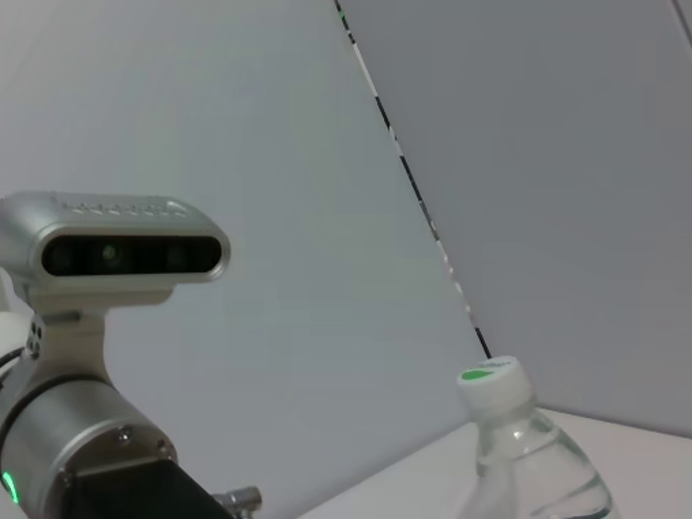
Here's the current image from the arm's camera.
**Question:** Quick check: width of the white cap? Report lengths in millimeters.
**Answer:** About 30 mm

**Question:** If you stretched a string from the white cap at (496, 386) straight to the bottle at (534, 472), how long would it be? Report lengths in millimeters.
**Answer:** About 42 mm

